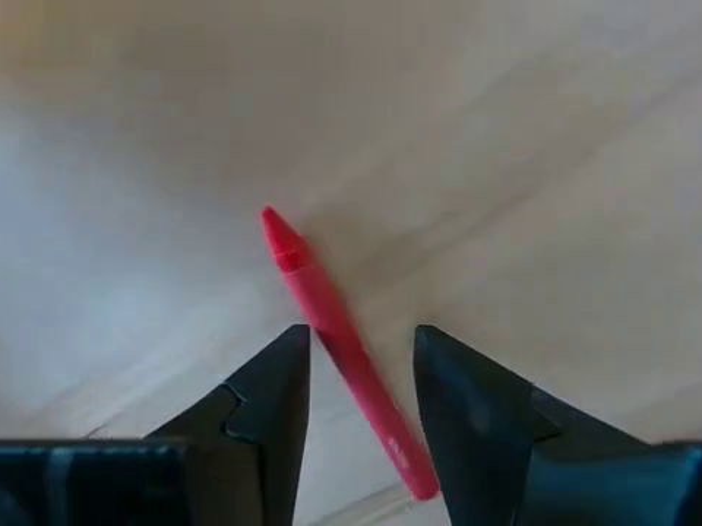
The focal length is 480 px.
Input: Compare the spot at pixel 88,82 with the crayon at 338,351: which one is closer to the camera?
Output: the spot at pixel 88,82
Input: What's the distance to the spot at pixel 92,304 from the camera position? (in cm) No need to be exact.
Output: 12 cm
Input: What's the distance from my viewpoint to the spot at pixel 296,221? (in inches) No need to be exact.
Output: 4 in
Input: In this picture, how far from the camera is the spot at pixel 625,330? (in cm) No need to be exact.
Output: 12 cm
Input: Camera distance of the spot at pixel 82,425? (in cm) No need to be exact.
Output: 14 cm
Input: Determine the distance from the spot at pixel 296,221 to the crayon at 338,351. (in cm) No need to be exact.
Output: 3 cm
